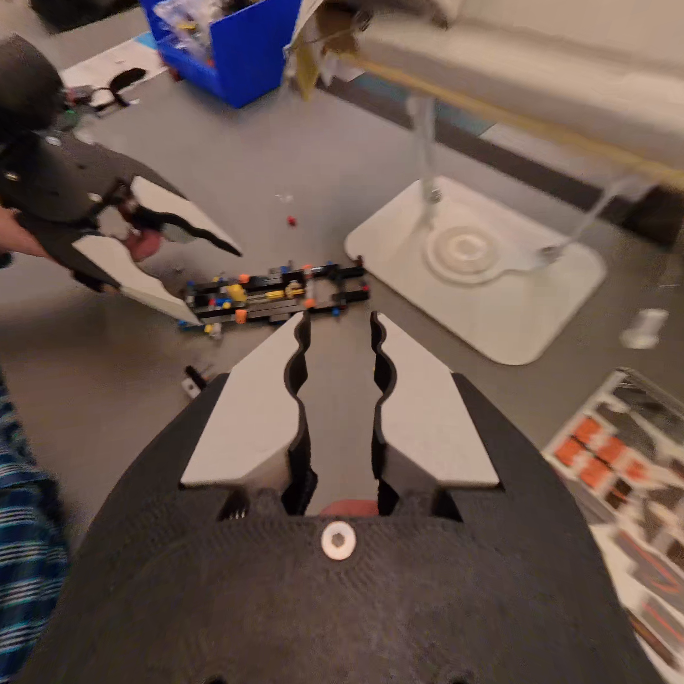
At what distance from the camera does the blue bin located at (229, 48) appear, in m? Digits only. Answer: 0.411
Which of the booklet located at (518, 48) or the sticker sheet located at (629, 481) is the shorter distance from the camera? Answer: booklet
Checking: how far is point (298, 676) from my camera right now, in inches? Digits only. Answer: 1.4
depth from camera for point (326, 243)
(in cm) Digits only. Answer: 33.6
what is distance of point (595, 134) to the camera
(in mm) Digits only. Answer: 135
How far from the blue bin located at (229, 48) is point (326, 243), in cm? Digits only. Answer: 34.5
